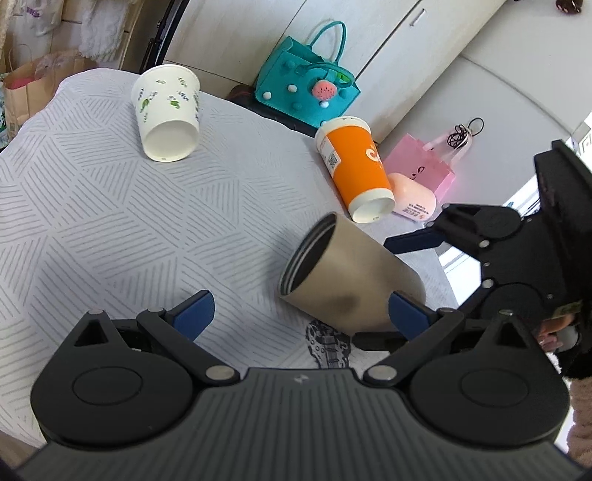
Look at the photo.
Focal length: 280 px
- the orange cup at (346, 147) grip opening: 6.7 centimetres
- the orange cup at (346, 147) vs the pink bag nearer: The orange cup
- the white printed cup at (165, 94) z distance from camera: 19.8 centimetres
